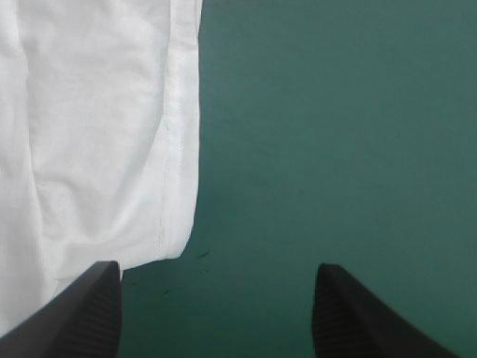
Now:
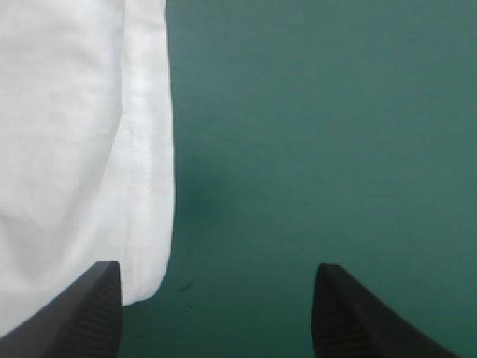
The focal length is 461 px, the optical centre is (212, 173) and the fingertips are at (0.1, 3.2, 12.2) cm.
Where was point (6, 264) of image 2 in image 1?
[74, 223]
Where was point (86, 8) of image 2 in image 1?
[144, 33]
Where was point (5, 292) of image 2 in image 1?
[72, 244]
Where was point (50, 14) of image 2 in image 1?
[118, 36]
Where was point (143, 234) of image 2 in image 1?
[173, 207]
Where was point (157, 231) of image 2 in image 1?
[184, 206]
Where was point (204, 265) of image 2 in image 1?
[219, 236]
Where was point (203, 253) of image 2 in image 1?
[219, 226]
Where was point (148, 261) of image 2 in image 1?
[176, 228]
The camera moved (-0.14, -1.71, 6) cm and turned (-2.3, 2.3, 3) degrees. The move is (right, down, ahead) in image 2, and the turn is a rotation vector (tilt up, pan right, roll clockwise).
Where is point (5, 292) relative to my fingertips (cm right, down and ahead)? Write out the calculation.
Match in image 1: (72, 244)
Lens distortion: small
Corrected for the turn = (72, 244) rotated by (2.3, -2.3, -3) degrees = (56, 234)
Disparity in y = 234 - 292 = -58 px
Pixels from centre = 234 - 173 = 61 px
Depth = (focal length * move down - pixels from centre * move ahead) / disparity = (461 * (-1.71) - 61 * 6) / (-58) = (-788.31 - 366) / (-58) = -1154.31 / (-58) = 19.9 cm
Right of the camera = (x - centre x) * depth / focal length = (5 - 212) * 19.9 / 461 = -8.9 cm
Down from the camera = (y - centre y) * depth / focal length = (292 - 173) * 19.9 / 461 = 5.1 cm
Offset = (right, down, depth) - fingertips = (-8.9, 5.1, 19.9) - (0.1, 3.2, 12.2) = (-9.0, 1.9, 7.7) cm
Between the fingers? no
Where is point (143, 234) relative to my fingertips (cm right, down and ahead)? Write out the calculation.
Match in image 1: (173, 207)
Lens distortion: small
Corrected for the turn = (173, 207) rotated by (2.3, -2.3, -3) degrees = (156, 191)
Disparity in y = 191 - 234 = -43 px
Pixels from centre = 191 - 173 = 18 px
Depth = (focal length * move down - pixels from centre * move ahead) / disparity = (461 * (-1.71) - 18 * 6) / (-43) = (-788.31 - 108) / (-43) = -896.31 / (-43) = 20.8 cm
Right of the camera = (x - centre x) * depth / focal length = (143 - 212) * 20.8 / 461 = -3.1 cm
Down from the camera = (y - centre y) * depth / focal length = (234 - 173) * 20.8 / 461 = 2.8 cm
Offset = (right, down, depth) - fingertips = (-3.1, 2.8, 20.8) - (0.1, 3.2, 12.2) = (-3.2, -0.4, 8.6) cm
Between the fingers? no
